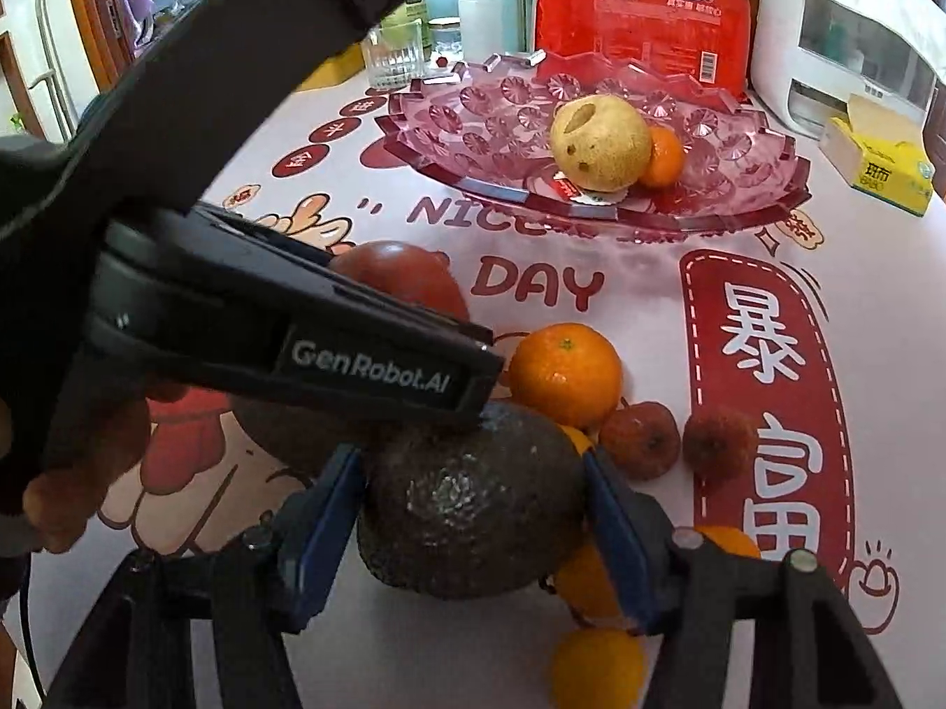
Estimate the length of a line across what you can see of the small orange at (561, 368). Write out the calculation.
Actual size: about 4.4 cm
Endpoints: (517, 347), (619, 397)
Apparent size = sqrt((619 - 517)^2 + (397 - 347)^2) = 114 px
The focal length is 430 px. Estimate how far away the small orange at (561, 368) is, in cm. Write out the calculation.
Depth = focal length * actual size / apparent size = 430 * 4.4 / 114 = 16.6 cm
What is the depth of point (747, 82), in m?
0.464
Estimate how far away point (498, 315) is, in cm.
21.6
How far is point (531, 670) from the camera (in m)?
0.115
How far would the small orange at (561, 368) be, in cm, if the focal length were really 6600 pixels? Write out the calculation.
Depth = focal length * actual size / apparent size = 6600 * 4.4 / 114 = 254.7 cm
